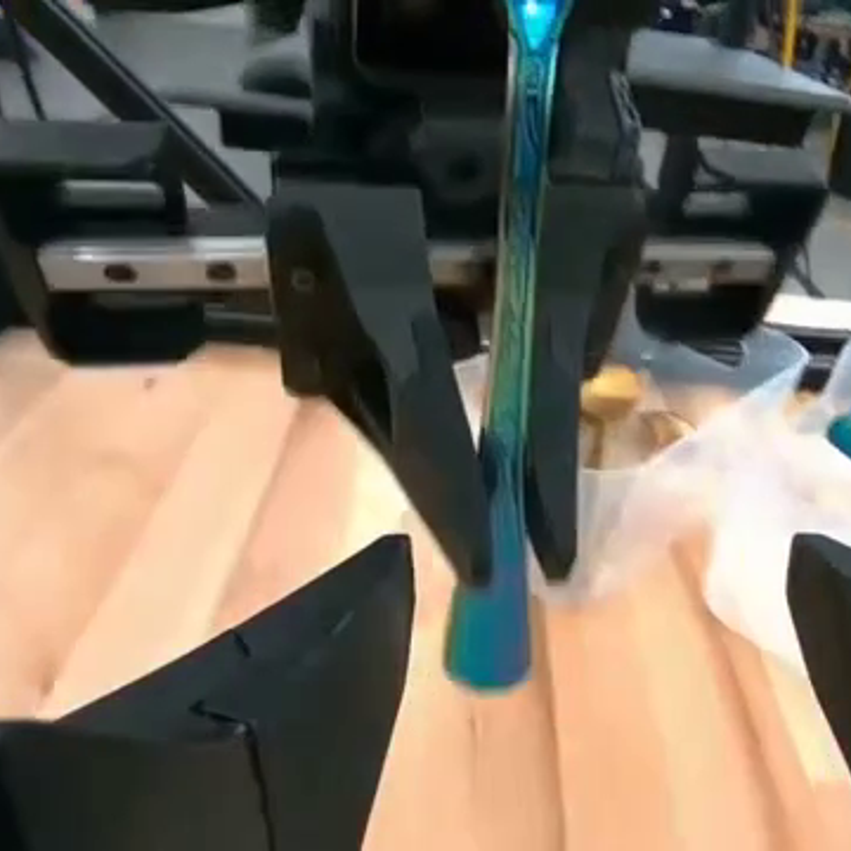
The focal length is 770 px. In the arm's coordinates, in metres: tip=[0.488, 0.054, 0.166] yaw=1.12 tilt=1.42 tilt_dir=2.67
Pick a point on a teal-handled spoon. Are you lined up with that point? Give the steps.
Teal-handled spoon: pixel (516, 143)
Where the gripper would land if lowered straight down: below the image
Offset right in the image ≈ -0.021 m
Offset up in the image ≈ 0.063 m
Image right, in the arm's axes = (cos(yaw), sin(yaw)) = (cos(1.12), sin(1.12)) = (0.436, 0.900)
Image up, in the arm's axes = (-sin(yaw), cos(yaw)) = (-0.900, 0.436)
Move = offset right × image right + offset up × image up = -0.021 × (0.436, 0.900) + 0.063 × (-0.900, 0.436) = (-0.066, 0.009) m
Goal = tip + move = (0.488, 0.054) + (-0.066, 0.009) = (0.422, 0.063) m
Length of the move = √((-0.066)² + 0.009²) = 0.067 m
Lined up (within 0.02 m)? 0.067 ≥ 0.02, so no
